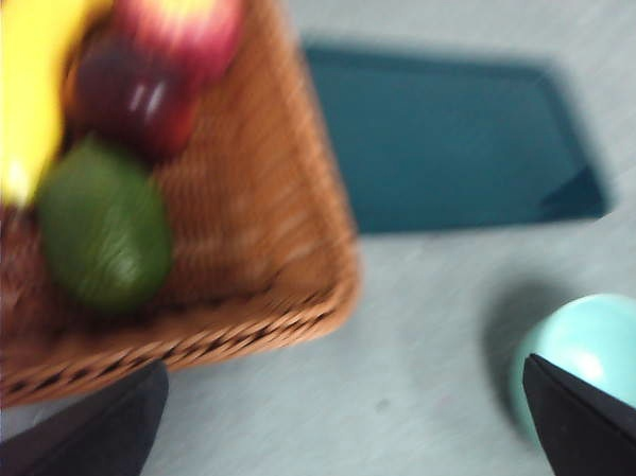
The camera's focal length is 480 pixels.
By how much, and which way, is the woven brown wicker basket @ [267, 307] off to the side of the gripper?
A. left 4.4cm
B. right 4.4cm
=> A
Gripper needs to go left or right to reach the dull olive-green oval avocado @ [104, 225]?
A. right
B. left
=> B
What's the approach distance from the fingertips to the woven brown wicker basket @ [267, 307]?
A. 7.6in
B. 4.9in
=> B
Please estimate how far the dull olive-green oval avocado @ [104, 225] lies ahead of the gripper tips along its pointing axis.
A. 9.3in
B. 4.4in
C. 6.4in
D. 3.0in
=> B
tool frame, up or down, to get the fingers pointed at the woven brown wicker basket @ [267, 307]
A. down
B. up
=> A
